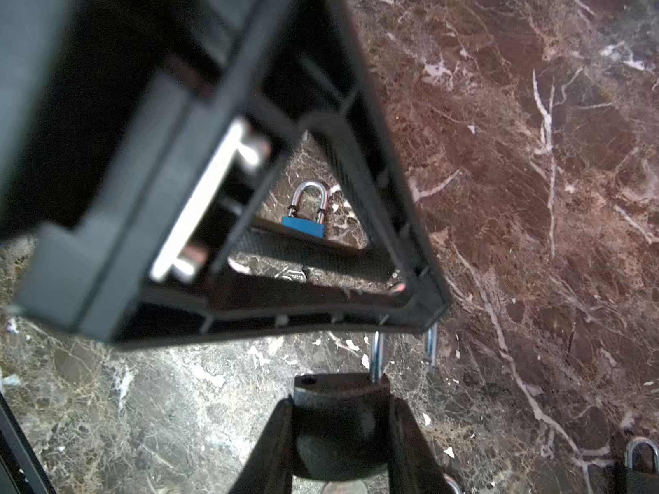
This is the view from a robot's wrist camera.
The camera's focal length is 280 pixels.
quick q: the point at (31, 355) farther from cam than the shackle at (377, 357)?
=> Yes.
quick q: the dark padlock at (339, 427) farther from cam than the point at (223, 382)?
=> No.
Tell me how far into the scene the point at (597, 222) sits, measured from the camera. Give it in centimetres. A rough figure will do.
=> 24 centimetres.
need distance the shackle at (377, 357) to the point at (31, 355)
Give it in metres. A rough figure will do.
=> 0.31 metres.
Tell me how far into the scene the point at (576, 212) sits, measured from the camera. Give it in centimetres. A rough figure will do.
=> 24 centimetres.
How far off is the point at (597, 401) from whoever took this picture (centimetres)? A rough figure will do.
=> 21 centimetres.
